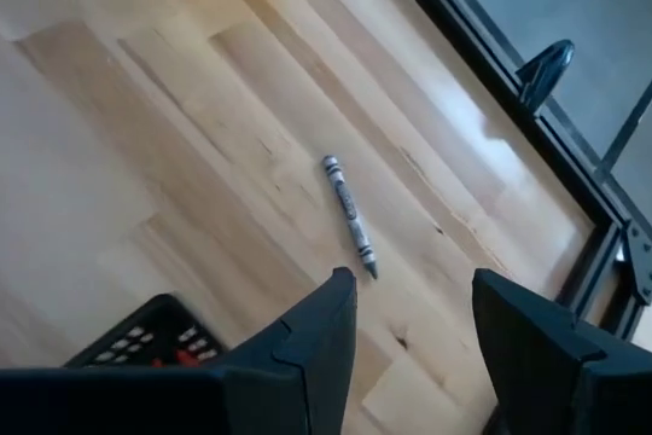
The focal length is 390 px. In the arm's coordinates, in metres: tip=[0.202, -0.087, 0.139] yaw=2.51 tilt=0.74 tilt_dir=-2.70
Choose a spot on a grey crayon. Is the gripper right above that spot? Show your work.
Grey crayon: at (332, 167)
Where the gripper would land: (303, 308)
Gap right in the image ≈ 0.014 m
Gap up in the image ≈ 0.097 m
Image right, in the arm's axes = (cos(yaw), sin(yaw)) = (cos(2.51), sin(2.51)) = (-0.807, 0.590)
Image up, in the arm's axes = (-sin(yaw), cos(yaw)) = (-0.590, -0.807)
Move = gap right * image right + gap up * image up = 0.014 * (-0.807, 0.590) + 0.097 * (-0.590, -0.807) = (-0.069, -0.070) m
New position = tip + move = (0.202, -0.087) + (-0.069, -0.070) = (0.133, -0.157) m
Length of the move = sqrt((-0.069)^2 + (-0.070)^2) = 0.098 m
Lined up (within 0.02 m)? 0.098 >= 0.02, so no
